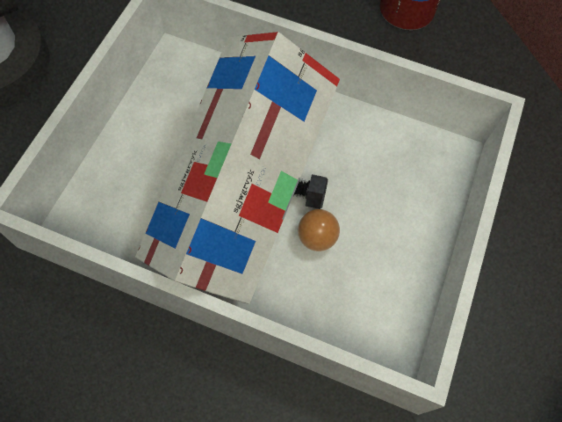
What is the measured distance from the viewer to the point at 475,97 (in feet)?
1.767

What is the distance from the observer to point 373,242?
0.541 metres

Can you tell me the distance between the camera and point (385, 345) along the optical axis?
0.500 metres

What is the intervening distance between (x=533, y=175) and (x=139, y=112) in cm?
42.2

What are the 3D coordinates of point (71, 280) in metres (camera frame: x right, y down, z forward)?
(-0.196, 0.064, 0.519)

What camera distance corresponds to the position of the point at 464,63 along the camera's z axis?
640mm

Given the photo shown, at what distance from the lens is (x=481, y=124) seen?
569 millimetres

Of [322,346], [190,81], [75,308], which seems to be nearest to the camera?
[322,346]

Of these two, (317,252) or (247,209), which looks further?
(317,252)

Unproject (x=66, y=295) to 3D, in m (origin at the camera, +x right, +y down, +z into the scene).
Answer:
(-0.198, 0.078, 0.513)

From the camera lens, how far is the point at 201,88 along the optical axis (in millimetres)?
611

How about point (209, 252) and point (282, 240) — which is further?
point (282, 240)

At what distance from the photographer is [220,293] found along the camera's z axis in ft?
1.458

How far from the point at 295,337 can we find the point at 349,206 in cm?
17.4

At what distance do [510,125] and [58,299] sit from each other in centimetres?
44.8

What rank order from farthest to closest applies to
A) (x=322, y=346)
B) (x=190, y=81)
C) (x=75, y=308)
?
(x=190, y=81) > (x=75, y=308) > (x=322, y=346)

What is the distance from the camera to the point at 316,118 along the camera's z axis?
1.549 feet

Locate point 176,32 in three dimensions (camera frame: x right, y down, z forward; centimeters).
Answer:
(-12.0, -20.3, 63.4)

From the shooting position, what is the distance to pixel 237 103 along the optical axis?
0.439m

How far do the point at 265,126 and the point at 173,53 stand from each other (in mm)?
245

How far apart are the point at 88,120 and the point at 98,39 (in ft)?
0.461

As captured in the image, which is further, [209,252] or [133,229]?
[133,229]

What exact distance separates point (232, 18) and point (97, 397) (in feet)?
1.273
